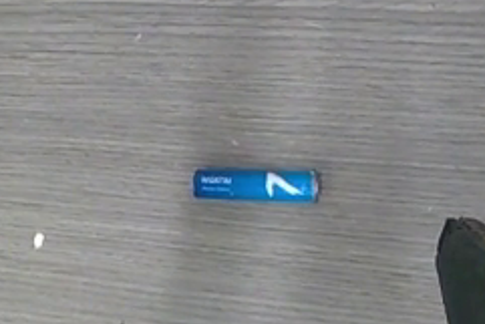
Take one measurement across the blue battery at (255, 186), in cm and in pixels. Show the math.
Real size ≈ 4.3 cm
Endpoints: (194, 186), (318, 186)
Size in pixels = 318 - 194 = 124 px
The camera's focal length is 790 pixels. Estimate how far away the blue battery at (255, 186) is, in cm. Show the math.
Distance from the camera = focal length * real size / size in pixels = 790 * 4.3 / 124 = 27.4 cm
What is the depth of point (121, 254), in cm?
28.3
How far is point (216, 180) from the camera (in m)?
0.268
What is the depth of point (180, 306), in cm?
27.7
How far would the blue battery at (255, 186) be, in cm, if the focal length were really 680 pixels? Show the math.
Distance from the camera = focal length * real size / size in pixels = 680 * 4.3 / 124 = 23.6 cm
